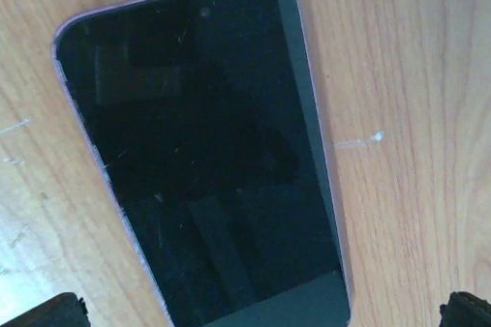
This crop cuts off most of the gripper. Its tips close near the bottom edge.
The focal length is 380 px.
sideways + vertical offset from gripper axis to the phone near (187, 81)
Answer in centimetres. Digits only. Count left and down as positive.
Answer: 2.3, -5.0
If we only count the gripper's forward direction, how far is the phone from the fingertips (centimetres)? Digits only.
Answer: 4.4
